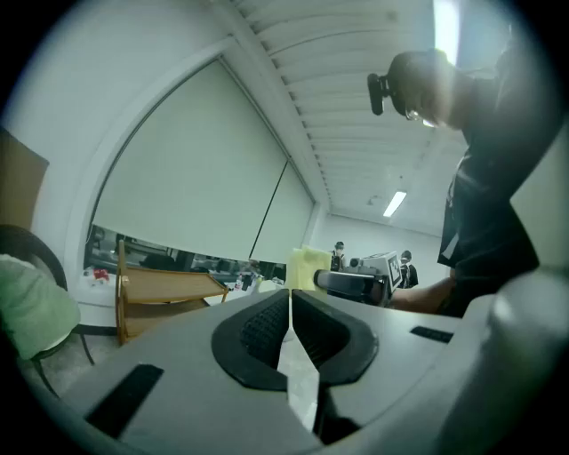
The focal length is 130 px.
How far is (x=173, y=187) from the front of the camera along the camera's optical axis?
0.861m

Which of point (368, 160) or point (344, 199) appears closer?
point (368, 160)

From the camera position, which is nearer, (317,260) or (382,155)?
(317,260)

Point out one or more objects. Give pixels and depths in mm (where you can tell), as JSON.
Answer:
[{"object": "cloth", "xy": [306, 267], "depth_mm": 184}, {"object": "shelf", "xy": [165, 298]}]

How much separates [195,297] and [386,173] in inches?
122.70

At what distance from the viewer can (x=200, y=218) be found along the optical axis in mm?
1119

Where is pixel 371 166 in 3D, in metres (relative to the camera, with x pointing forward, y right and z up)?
(2.105, 1.524, 1.080)

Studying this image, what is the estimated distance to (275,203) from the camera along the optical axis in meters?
2.109

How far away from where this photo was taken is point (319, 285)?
18.4cm

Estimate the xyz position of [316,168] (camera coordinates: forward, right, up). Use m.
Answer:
(2.591, 0.584, 1.174)

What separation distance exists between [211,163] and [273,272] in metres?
2.194

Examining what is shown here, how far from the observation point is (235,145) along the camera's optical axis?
49.34 inches

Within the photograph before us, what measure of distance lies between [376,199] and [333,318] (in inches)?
145.82

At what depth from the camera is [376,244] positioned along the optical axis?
3.719m

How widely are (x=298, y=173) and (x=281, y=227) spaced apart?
1.127 metres

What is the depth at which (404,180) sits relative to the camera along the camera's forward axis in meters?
2.033

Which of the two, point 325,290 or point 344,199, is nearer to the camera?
point 325,290

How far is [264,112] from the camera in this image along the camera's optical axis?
142.9cm
